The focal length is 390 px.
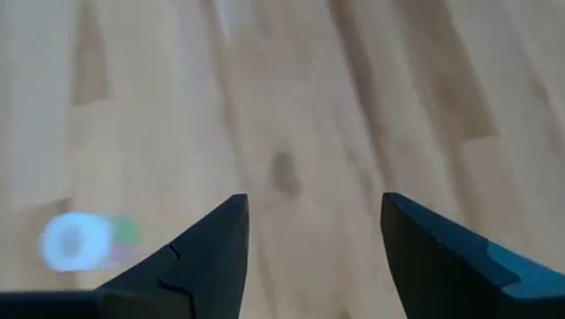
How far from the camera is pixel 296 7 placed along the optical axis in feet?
0.994

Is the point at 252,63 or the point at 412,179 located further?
the point at 252,63

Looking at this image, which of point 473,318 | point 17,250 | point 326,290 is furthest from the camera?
point 17,250

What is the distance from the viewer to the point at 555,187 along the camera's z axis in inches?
10.21

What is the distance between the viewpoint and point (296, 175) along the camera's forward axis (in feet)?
0.900

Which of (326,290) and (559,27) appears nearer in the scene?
(326,290)

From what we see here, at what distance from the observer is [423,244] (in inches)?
3.22

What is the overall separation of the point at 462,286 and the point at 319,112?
0.222 m

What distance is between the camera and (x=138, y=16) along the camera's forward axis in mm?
312

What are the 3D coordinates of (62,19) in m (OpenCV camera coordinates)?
(-0.182, -0.115, 0.317)

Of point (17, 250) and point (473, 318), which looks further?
point (17, 250)

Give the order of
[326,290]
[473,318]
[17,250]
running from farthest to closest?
[17,250]
[326,290]
[473,318]

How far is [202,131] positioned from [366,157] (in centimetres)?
12.0

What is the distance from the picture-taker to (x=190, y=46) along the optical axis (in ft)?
0.992

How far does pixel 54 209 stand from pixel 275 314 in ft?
0.570

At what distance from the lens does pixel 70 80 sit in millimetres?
304

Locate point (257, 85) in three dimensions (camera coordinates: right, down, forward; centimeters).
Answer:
(-1.8, -5.6, 29.1)

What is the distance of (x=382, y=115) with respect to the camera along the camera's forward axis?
0.279 metres

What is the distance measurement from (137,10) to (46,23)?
7.7 centimetres

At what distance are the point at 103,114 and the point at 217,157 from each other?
0.097 metres

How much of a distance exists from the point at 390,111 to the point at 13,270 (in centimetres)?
28.7

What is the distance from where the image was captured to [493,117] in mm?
272

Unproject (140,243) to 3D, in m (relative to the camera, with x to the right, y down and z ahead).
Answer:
(-0.098, 0.058, 0.273)
